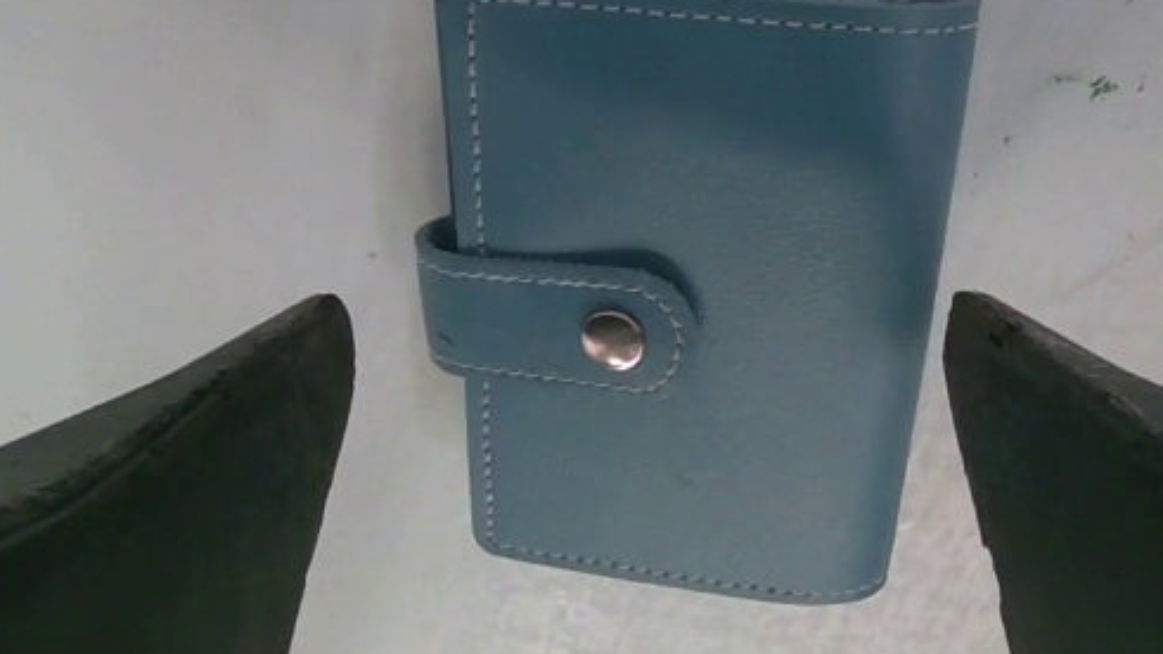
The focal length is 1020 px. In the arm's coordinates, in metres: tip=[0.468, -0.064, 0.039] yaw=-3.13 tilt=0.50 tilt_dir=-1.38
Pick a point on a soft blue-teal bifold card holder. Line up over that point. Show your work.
Soft blue-teal bifold card holder: at (683, 249)
Where the gripper would land: (646, 315)
Offset right in the picture ≈ 0.005 m
Offset up in the picture ≈ 0.010 m
Picture right, in the arm's axes = (cos(yaw), sin(yaw)) = (cos(-3.13), sin(-3.13)) = (-1.000, -0.012)
Picture up, in the arm's axes = (-sin(yaw), cos(yaw)) = (0.012, -1.000)
Move = offset right · picture right + offset up · picture up = 0.005 · (-1.000, -0.012) + 0.010 · (0.012, -1.000) = (-0.005, -0.010) m
New position = tip + move = (0.468, -0.064) + (-0.005, -0.010) = (0.463, -0.074) m
Distance to move = √((-0.005)² + (-0.010)²) = 0.011 m
Lined up before moving (within 0.02 m)? 0.011 < 0.02, so yes
